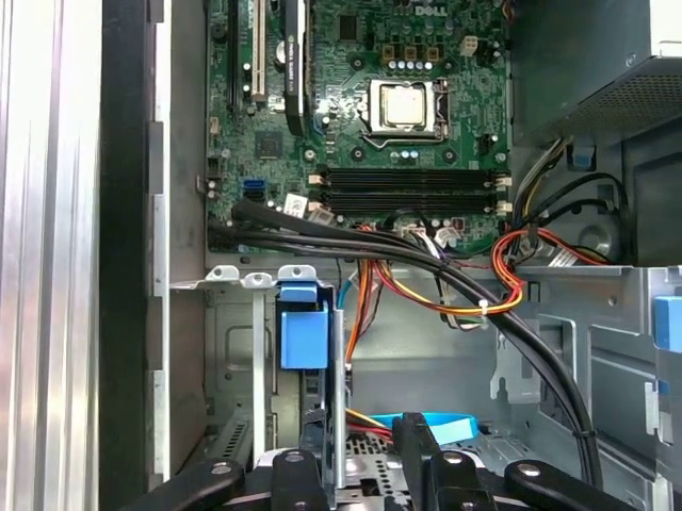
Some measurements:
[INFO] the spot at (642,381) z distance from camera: 21 cm
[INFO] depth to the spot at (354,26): 34 cm
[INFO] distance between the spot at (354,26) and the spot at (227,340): 28 cm
